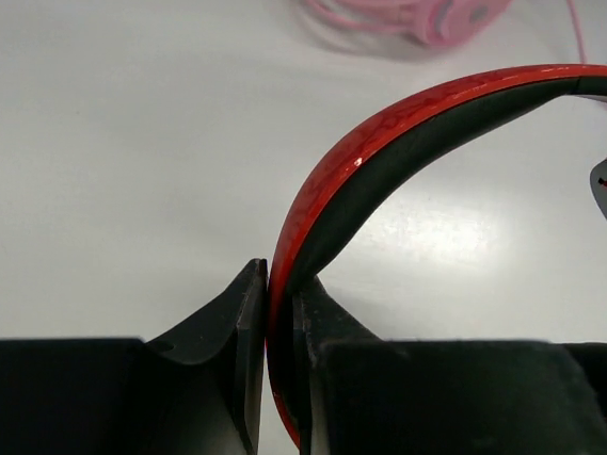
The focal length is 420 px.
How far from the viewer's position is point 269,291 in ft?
0.39

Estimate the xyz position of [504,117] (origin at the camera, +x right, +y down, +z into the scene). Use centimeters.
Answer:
(5.3, -2.9, 11.1)

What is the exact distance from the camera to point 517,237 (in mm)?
373

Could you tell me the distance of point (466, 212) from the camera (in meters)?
0.37

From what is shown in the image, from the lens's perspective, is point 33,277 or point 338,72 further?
point 338,72

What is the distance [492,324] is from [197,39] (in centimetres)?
36.4

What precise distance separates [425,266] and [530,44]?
255 mm

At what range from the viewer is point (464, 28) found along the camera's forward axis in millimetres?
364

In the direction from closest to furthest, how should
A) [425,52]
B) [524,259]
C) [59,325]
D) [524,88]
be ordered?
[524,88]
[59,325]
[524,259]
[425,52]

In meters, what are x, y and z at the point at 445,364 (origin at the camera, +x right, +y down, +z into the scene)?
(0.011, 0.011, 0.034)

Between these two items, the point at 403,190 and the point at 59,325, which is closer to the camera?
the point at 59,325

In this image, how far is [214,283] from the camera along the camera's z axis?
1.114 ft

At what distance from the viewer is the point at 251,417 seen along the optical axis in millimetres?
98

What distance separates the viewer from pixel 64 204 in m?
0.34

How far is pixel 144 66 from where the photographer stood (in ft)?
1.21

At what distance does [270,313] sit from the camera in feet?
0.38

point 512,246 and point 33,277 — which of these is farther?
point 512,246

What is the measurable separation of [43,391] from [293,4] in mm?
430

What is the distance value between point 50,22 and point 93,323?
0.27 meters

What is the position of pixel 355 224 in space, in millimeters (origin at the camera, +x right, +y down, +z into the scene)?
(14, -1, 116)

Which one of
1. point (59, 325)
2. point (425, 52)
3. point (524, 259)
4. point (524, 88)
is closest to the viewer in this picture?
point (524, 88)

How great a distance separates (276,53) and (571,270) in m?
0.33

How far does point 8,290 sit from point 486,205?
408 millimetres
